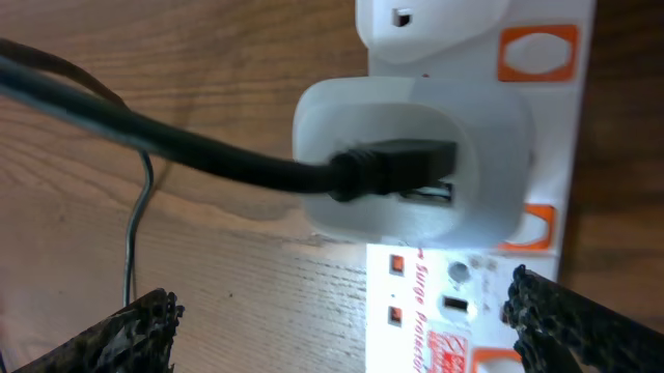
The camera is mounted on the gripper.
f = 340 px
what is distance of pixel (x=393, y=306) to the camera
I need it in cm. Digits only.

13.5

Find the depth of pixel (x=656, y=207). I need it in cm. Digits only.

11.1

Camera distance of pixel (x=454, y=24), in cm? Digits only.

10.1

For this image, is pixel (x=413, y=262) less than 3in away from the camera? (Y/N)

N

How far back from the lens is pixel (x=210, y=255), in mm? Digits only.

218

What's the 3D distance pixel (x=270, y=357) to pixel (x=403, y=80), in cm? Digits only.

19.1

